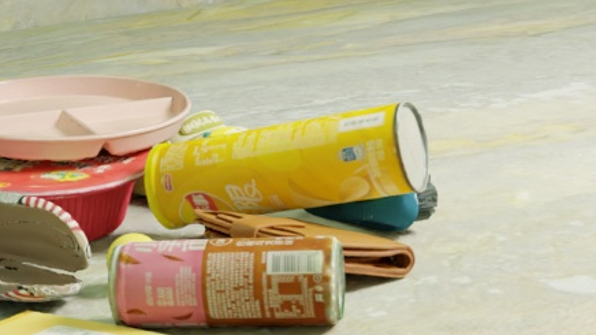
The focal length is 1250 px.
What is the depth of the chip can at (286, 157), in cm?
97.2
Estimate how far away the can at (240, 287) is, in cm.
81.0
